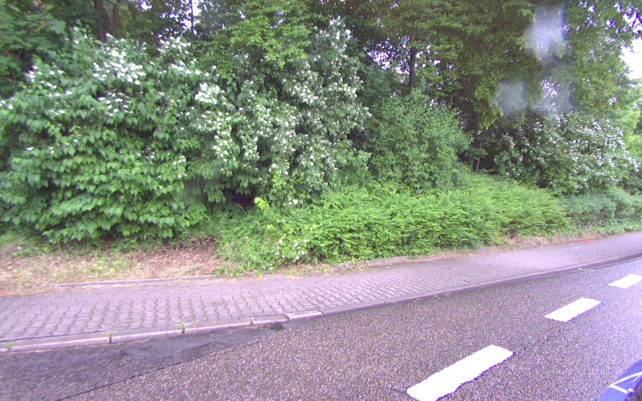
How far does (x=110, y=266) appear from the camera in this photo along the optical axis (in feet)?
19.7

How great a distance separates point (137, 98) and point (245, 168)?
2067mm

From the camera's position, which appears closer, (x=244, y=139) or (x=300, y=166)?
(x=244, y=139)

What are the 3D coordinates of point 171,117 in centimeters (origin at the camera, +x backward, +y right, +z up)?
(-673, -267, 143)

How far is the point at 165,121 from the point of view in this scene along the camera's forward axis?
239 inches

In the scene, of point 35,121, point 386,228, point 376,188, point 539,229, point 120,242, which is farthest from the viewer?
point 539,229

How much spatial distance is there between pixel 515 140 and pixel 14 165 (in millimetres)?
13360

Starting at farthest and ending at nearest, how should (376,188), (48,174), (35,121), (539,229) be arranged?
(539,229) > (376,188) > (48,174) > (35,121)

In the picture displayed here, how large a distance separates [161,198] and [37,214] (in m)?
1.87

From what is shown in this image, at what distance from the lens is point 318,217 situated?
7174 mm

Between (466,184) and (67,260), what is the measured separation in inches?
366

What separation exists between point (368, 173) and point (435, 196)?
1.72 metres

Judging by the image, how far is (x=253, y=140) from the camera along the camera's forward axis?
6.61 meters

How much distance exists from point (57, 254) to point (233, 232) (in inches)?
113

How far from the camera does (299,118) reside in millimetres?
7583

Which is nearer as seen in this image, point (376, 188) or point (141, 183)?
point (141, 183)

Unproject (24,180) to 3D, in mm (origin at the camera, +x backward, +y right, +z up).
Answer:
(-5709, -4494, 300)

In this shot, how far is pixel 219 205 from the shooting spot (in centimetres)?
760

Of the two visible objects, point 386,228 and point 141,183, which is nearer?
point 141,183

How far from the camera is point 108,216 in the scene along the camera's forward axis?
615 centimetres

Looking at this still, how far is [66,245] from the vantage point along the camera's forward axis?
648 centimetres

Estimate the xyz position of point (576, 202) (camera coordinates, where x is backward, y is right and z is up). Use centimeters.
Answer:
(-1242, 830, -8)

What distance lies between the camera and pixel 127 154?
572 centimetres
